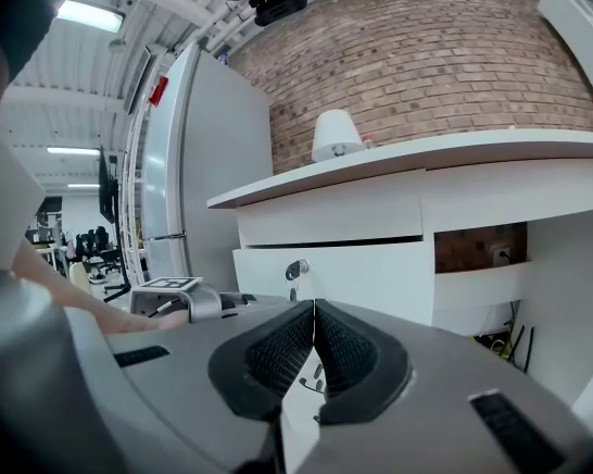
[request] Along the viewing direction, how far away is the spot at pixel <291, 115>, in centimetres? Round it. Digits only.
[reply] 81
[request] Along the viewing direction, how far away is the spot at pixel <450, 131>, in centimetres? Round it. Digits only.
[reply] 42
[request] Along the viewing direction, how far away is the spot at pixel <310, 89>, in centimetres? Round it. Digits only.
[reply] 72
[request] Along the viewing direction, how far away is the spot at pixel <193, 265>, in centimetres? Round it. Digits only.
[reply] 49
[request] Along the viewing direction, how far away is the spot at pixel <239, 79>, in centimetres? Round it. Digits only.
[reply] 60
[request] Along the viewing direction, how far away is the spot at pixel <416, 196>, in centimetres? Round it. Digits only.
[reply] 15
